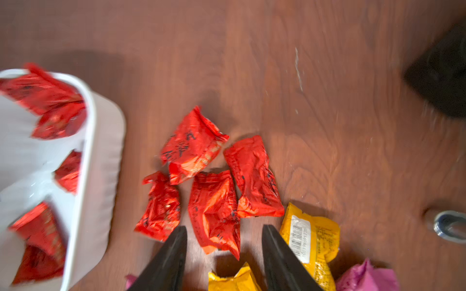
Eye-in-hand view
Operator: Quick one: lateral offset from the jaws to the flat white barcode label located at [298, 234]? Round it. Write numbers in words.
Robot: Eight centimetres right.
Operator: Along the approach direction, how far must the gripper still advance to reach the flat white barcode label located at [298, 234]? Round it. Write numbers in words.
Robot: Five centimetres.
